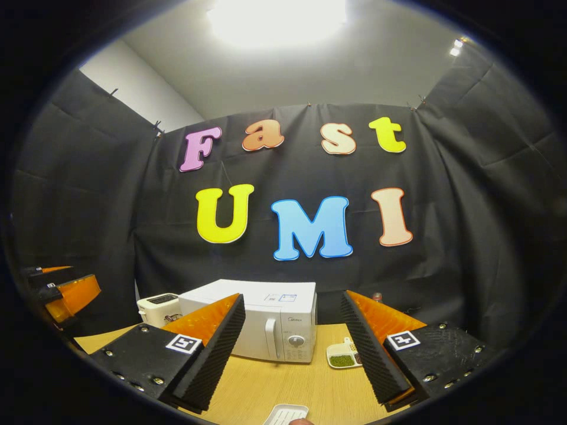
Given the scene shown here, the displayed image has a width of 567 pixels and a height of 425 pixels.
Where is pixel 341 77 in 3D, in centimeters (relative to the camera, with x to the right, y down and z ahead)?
(64.9, -178.0, 159.2)

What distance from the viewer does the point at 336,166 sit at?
88.5 cm

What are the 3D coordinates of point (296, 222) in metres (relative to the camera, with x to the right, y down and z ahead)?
(0.057, 0.050, 0.844)

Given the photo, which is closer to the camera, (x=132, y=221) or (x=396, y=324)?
(x=396, y=324)

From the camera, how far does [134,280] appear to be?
83.0 cm

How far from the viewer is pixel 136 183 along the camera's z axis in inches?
39.11

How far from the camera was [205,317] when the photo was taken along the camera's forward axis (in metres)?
0.100

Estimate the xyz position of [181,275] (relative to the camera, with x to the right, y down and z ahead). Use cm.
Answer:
(-54.7, 37.5, 85.8)

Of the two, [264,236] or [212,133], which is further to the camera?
[212,133]

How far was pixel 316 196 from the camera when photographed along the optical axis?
2.825 ft

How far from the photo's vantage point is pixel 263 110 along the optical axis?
1057 mm

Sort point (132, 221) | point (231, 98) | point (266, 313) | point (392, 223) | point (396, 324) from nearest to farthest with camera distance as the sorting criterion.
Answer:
point (396, 324) → point (266, 313) → point (392, 223) → point (132, 221) → point (231, 98)

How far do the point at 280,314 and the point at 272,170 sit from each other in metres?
0.738

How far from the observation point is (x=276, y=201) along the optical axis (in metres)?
0.882

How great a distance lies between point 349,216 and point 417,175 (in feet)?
1.498

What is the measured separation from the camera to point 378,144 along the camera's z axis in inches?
34.40

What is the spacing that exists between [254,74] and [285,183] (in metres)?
1.889

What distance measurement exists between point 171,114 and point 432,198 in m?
2.795

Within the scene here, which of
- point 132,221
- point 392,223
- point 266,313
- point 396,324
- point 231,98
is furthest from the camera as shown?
point 231,98

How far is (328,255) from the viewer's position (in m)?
0.786

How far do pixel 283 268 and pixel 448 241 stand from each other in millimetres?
810

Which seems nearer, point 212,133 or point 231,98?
point 212,133

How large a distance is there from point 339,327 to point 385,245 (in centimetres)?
45.3
